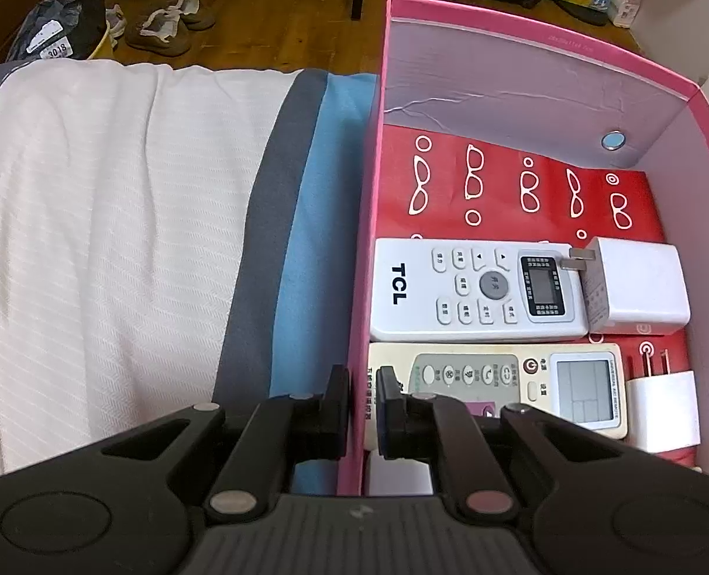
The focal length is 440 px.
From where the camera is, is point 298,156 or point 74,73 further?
point 74,73

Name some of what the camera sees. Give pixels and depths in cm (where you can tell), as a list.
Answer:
- white TCL remote (477,290): 21.6 cm
- pink box (362,263)
- red glasses case (529,194)
- beige remote (518,381): 19.6 cm

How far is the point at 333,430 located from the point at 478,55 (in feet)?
0.682

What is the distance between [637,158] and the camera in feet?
0.839

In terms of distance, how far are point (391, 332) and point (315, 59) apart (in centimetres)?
92.3

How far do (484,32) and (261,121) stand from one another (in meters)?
0.162

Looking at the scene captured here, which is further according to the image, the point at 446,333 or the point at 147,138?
the point at 147,138

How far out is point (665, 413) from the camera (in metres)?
0.174

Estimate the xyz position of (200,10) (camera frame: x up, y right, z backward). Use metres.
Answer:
(0.733, -0.412, -0.941)

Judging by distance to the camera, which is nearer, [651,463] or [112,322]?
[651,463]

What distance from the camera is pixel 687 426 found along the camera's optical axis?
0.550 ft

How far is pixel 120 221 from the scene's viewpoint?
24.2 centimetres

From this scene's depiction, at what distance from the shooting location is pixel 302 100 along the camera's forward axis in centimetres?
29.5

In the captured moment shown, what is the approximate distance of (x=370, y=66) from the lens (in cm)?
93.7

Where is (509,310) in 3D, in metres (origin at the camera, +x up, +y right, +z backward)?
(-0.012, 0.077, -0.210)

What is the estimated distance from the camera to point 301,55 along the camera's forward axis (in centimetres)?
93.6

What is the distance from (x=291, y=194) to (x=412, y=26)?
0.393 feet

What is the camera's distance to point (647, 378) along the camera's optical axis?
0.603 feet
